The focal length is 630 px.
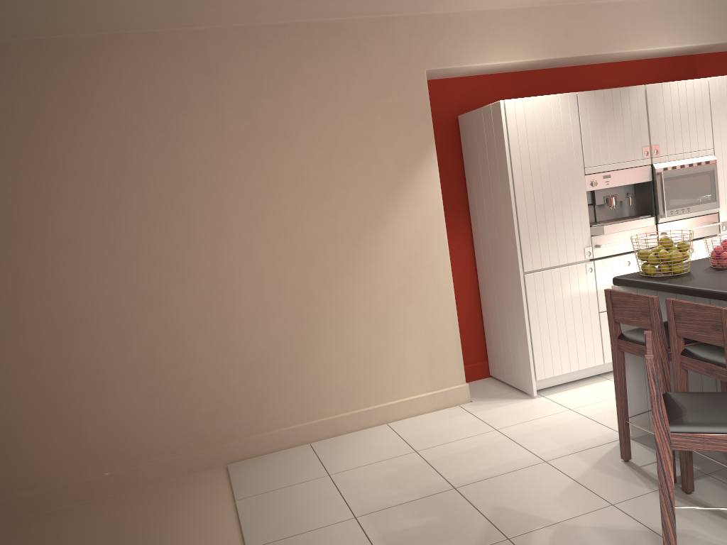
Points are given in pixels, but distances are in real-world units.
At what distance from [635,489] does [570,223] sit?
2125 millimetres

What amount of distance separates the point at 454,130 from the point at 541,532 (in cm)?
330

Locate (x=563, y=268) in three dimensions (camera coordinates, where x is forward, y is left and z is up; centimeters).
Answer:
(484, -154, 0)

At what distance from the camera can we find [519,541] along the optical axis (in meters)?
3.02

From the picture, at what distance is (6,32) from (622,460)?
14.6 ft

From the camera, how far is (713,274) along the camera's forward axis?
138 inches

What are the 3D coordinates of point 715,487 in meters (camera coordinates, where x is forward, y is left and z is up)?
(3.25, -1.82, -1.13)

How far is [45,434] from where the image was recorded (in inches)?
163

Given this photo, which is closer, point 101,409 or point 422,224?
point 101,409

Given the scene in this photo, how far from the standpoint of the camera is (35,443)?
4.12 metres

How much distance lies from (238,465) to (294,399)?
592 millimetres

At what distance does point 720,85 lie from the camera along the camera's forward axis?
514 cm

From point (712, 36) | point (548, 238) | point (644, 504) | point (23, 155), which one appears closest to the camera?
point (644, 504)

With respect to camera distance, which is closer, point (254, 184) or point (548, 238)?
point (254, 184)

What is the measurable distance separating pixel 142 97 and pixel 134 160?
1.37 feet

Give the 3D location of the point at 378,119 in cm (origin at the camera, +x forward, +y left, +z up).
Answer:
(464, -11, 110)

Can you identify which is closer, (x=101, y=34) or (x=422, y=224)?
(x=101, y=34)

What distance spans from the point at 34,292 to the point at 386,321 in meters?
2.41

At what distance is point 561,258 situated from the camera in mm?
4827

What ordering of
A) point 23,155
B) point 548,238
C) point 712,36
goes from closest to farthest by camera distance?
point 23,155
point 548,238
point 712,36

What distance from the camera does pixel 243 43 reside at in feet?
14.2

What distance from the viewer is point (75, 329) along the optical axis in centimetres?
414

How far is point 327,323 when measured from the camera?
4639mm
